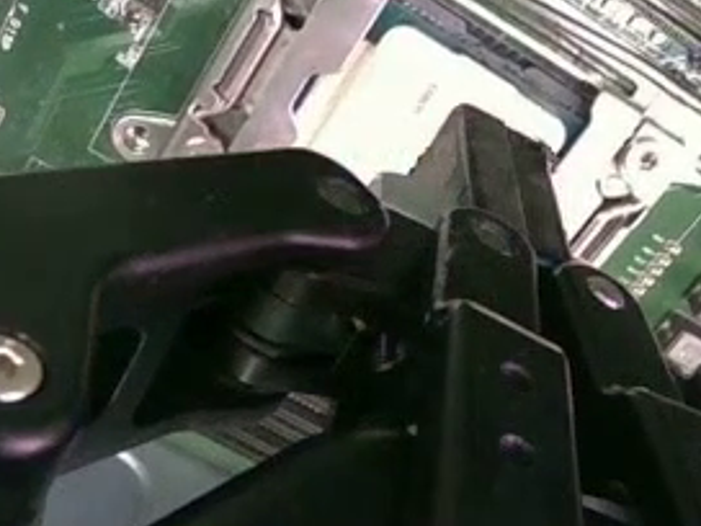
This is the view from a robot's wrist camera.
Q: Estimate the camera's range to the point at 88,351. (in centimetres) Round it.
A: Around 8 centimeters.
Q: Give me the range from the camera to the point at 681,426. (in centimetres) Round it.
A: Around 10 centimeters.
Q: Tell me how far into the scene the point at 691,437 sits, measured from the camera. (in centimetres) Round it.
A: Around 10 centimeters.
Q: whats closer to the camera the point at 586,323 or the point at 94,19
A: The point at 586,323.
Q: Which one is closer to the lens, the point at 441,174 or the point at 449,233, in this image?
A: The point at 449,233.
